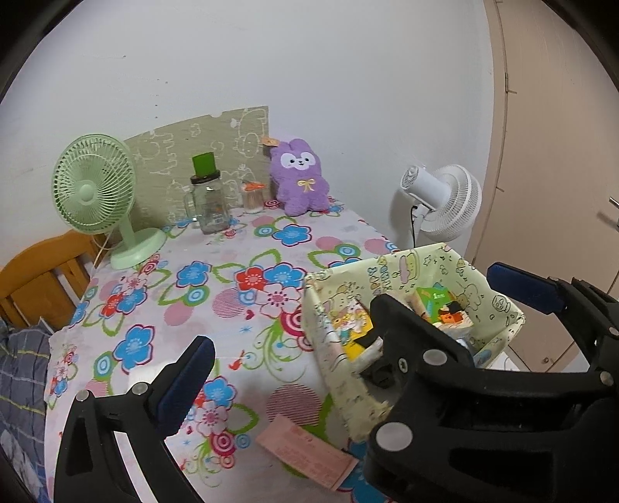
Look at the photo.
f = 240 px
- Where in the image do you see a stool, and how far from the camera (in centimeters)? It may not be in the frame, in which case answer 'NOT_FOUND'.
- NOT_FOUND
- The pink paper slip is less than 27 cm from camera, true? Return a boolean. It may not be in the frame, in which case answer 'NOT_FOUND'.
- True
